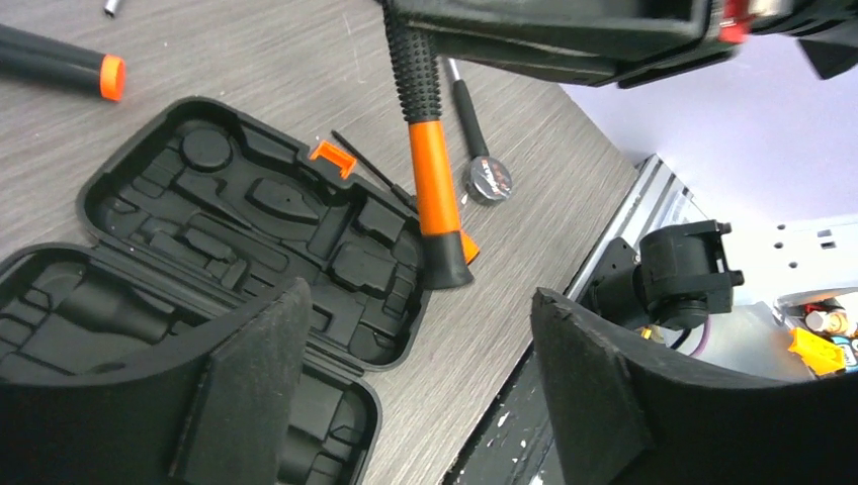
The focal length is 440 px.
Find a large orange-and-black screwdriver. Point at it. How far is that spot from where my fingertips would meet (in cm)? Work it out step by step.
Where the fingertips would meet: at (419, 297), depth ≈ 14.9 cm
Large orange-and-black screwdriver: at (409, 42), depth ≈ 11.8 cm
Forward = object depth - fingertip depth = 11.8 - 14.9 = -3.1 cm
Right of the fingertips ≈ -0.2 cm
Down from the fingertips ≈ -7.3 cm
Total distance = √(forward² + right² + down²) = √((-3.1)² + (-0.2)² + (-7.3)²) = 7.9 cm
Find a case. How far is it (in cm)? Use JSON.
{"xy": [222, 216], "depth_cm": 33.8}
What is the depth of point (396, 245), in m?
0.39
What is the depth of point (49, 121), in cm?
32.2
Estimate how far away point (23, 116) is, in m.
0.32
